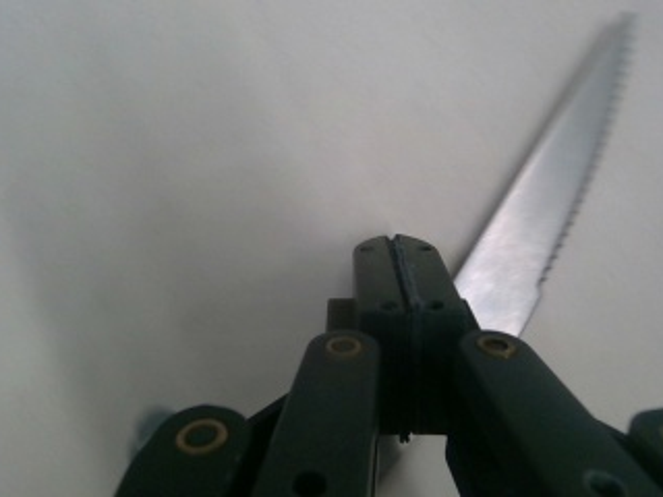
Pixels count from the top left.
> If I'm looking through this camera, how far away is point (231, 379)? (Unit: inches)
4.4
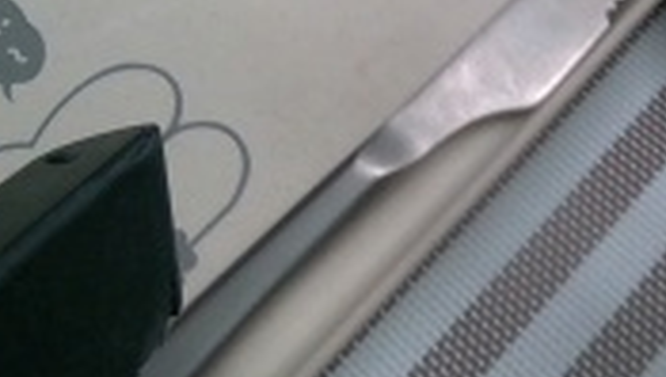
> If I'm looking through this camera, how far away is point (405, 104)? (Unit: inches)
7.1
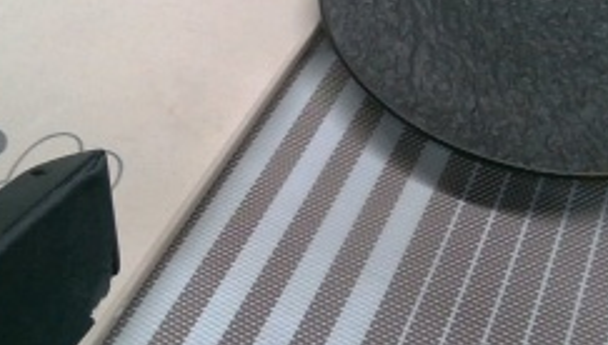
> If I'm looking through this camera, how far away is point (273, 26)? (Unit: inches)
10.8
